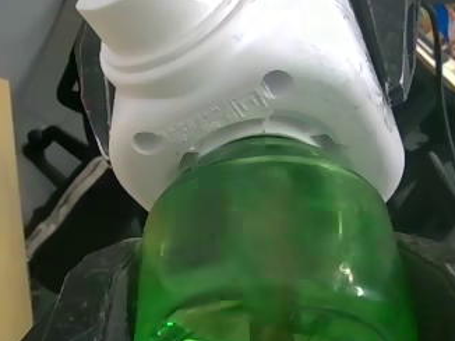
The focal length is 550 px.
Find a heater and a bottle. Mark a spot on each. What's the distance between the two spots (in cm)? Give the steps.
Heater: at (235, 59), depth ≈ 8.6 cm
Bottle: at (270, 296), depth ≈ 7.3 cm
Offset across the image ≈ 3.5 cm
Depth offset = 8.6 - 7.3 = 1.3 cm
Straight-line distance = sqrt(offset across the image^2 + depth offset^2) = sqrt(3.5^2 + 1.3^2) = 3.7 cm
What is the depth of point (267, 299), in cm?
7.4
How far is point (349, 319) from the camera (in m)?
0.075
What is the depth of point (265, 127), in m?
0.093
